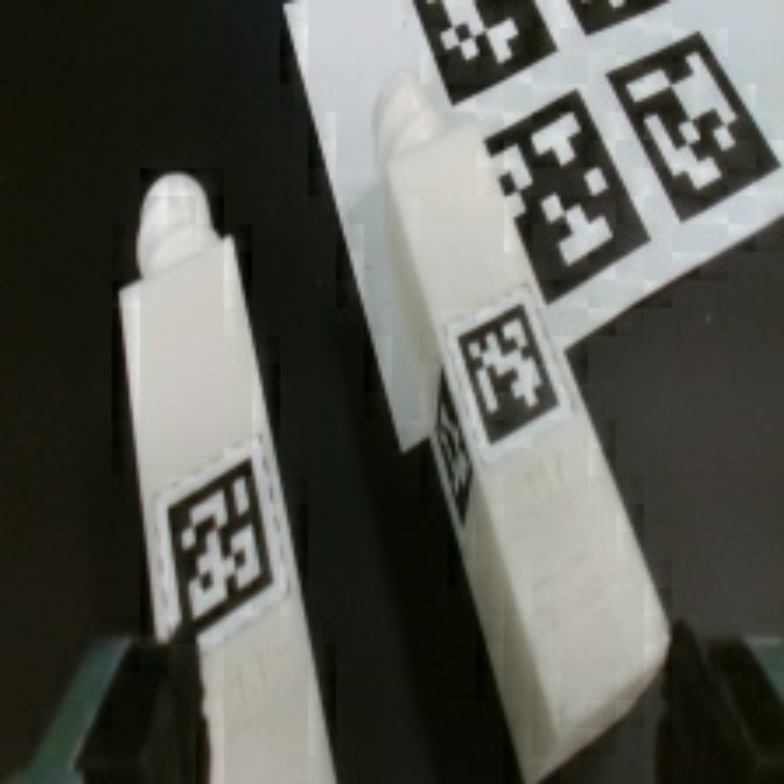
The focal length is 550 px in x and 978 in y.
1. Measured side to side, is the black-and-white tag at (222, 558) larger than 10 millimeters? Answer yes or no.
yes
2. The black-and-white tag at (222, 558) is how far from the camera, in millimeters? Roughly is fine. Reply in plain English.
125 millimeters from the camera.
